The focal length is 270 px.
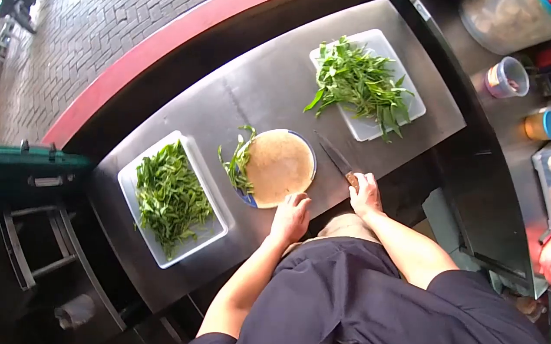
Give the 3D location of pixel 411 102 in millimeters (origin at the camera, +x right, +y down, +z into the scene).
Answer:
(440, -245, 790)

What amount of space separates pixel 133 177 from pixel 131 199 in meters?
0.08

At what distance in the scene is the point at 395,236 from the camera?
53.5 cm

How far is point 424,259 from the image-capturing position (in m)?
0.42

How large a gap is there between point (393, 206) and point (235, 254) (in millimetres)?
1205

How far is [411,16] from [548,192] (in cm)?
91.5

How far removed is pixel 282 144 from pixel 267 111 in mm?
118

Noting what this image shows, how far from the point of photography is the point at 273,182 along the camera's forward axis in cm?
81.1

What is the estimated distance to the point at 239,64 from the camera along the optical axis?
824 mm

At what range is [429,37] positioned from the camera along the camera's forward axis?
31.01 inches

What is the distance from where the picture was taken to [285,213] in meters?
0.71

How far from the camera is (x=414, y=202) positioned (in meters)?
1.52

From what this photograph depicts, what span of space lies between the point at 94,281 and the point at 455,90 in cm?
161.9

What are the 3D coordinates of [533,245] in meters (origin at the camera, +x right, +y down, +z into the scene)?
(1.098, 0.285, 0.711)

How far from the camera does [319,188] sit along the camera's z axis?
0.84 meters

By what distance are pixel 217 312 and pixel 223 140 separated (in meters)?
0.55

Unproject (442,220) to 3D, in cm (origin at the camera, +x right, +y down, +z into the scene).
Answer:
(113.4, 31.1, 154.9)

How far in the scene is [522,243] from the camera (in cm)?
77.4
